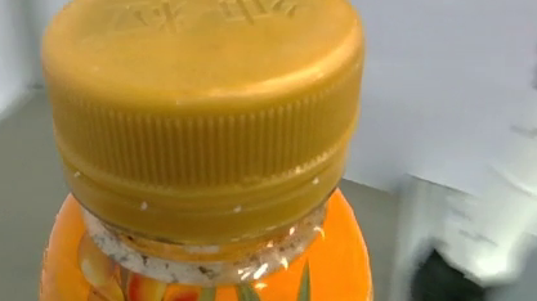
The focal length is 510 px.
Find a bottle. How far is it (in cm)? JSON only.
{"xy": [206, 279], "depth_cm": 7.0}
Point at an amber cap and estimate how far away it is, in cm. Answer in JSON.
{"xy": [204, 82], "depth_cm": 5.0}
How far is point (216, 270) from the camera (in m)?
0.07
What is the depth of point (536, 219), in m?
0.46
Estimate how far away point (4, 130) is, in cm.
86.7
